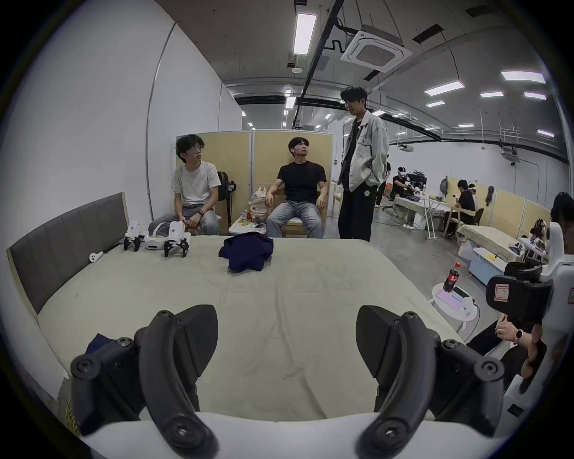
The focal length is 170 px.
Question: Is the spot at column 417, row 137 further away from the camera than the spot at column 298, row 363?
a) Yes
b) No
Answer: a)

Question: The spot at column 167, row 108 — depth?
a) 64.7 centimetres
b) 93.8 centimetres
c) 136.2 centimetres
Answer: c)

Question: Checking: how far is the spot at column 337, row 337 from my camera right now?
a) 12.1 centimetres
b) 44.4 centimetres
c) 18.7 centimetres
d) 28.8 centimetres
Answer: b)

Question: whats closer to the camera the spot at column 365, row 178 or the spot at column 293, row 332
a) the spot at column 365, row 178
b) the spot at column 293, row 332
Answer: b)

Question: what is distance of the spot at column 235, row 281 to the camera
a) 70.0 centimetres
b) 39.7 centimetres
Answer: a)

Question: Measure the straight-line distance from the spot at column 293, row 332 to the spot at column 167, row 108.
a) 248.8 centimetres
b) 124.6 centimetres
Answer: a)

